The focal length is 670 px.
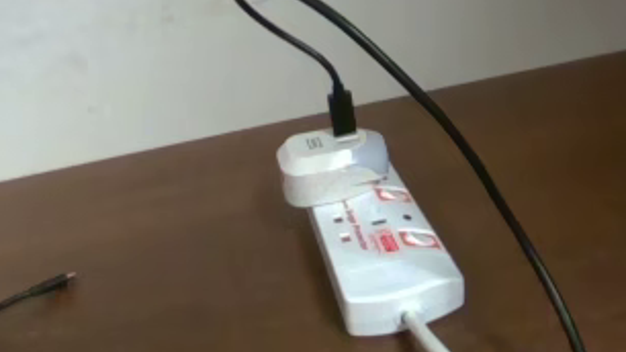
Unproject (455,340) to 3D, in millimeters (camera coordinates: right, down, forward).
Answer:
(71, 84, 348)

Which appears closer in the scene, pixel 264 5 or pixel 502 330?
pixel 502 330

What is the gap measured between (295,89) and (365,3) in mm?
95

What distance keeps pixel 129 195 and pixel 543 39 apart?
1.299 feet

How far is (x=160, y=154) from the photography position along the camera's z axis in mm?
602

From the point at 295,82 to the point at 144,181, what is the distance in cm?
16.5

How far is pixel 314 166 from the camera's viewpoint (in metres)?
0.42

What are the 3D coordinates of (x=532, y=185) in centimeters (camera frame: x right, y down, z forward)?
(14.5, 0.7, 47.2)

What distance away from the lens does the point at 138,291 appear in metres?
0.42

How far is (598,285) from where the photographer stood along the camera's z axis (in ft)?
1.22

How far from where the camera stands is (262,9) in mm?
579

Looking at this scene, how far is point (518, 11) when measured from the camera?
2.052 feet

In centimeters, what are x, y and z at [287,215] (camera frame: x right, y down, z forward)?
(-2.0, 2.9, 47.6)

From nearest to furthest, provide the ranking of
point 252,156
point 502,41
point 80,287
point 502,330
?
point 502,330
point 80,287
point 252,156
point 502,41

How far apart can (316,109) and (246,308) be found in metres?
0.28

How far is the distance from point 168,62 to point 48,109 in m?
0.12

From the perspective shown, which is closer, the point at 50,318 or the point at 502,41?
the point at 50,318

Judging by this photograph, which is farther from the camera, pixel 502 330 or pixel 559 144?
pixel 559 144

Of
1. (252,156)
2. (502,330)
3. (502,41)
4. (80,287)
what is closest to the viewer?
(502,330)

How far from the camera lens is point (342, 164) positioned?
42.5cm

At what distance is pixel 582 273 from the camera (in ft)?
1.26

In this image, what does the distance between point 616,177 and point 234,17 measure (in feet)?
1.05

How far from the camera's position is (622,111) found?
551 mm
